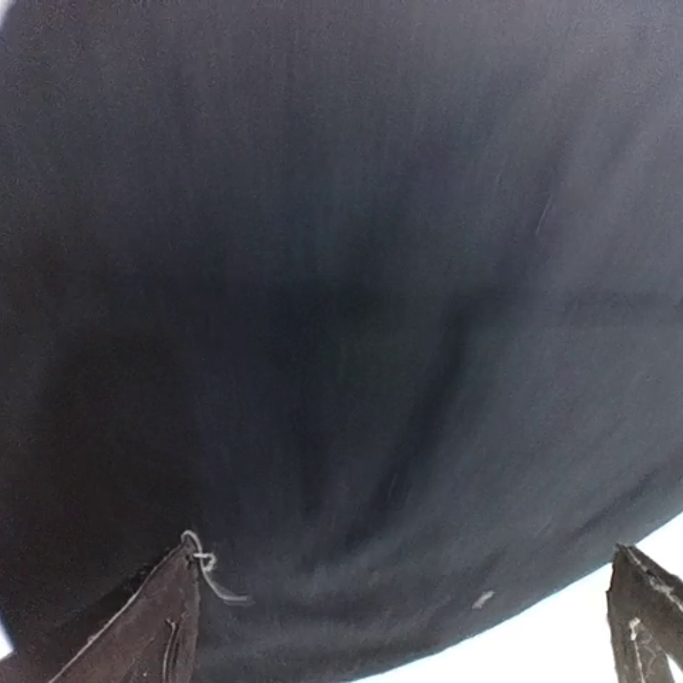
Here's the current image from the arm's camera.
Prompt: sideways and vertical correction to aim the gripper at the black cloth at (407, 299)?
Response: 0.1 centimeters to the right and 3.5 centimeters up

Prompt: What's the along-axis gap between the gripper tips and the black cloth at (407, 299)?
Response: 7.2 centimeters

